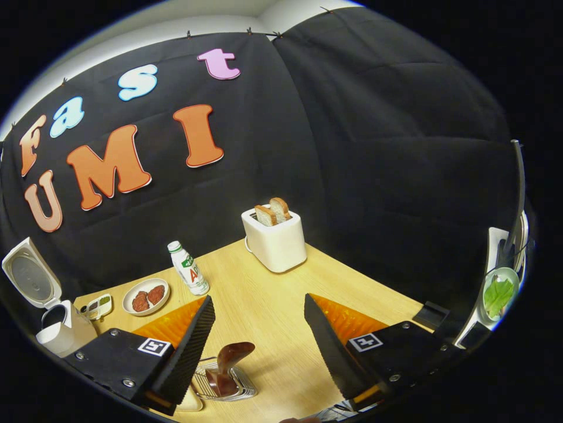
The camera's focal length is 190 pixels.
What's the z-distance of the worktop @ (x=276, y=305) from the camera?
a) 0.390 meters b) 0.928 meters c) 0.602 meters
a)
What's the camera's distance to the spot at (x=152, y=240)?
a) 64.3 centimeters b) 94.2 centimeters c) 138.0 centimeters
a)
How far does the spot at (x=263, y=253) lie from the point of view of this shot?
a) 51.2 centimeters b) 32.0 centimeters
a)
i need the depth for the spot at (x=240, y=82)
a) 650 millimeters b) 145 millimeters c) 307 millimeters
a)
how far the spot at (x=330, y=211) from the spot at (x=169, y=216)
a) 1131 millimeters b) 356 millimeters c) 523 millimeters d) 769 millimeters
d)
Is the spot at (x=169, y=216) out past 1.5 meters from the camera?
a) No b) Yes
a)
